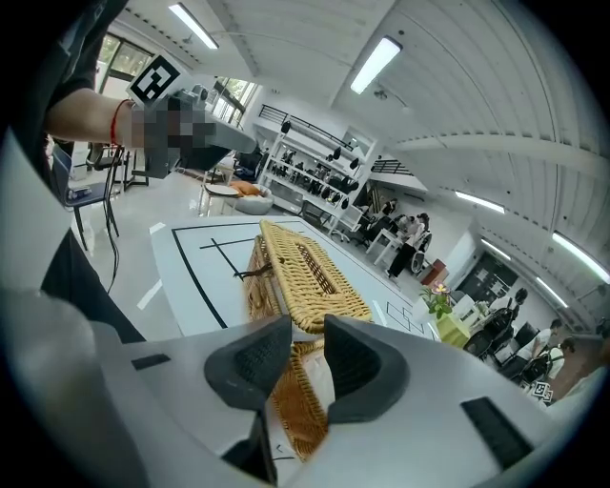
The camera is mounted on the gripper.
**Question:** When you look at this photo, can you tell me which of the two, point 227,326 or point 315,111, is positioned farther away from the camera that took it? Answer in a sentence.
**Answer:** From the camera's viewpoint, the farther of point 227,326 and point 315,111 is point 315,111.

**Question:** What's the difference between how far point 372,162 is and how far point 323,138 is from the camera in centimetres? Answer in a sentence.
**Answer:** The offset in depth of point 372,162 relative to point 323,138 is 59 cm.

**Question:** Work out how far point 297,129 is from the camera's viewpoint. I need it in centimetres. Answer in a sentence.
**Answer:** The image puts point 297,129 at a depth of 263 cm.

